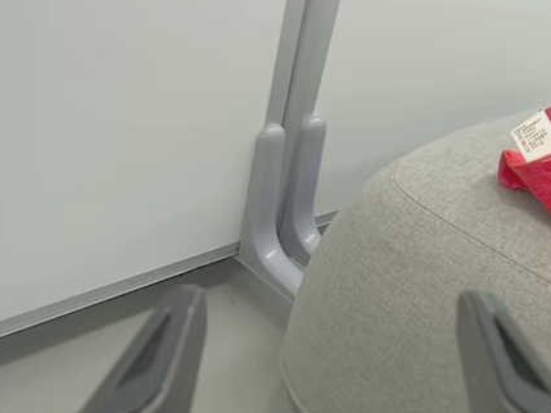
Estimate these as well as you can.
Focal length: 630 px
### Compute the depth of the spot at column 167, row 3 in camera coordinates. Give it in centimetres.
56.4 cm.

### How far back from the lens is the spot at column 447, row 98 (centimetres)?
95.7 cm.

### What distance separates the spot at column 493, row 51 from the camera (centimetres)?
98.0 cm.

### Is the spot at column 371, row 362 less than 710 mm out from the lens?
Yes.

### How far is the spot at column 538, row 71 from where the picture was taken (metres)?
1.111 m.

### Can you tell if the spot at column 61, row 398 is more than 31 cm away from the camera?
Yes.

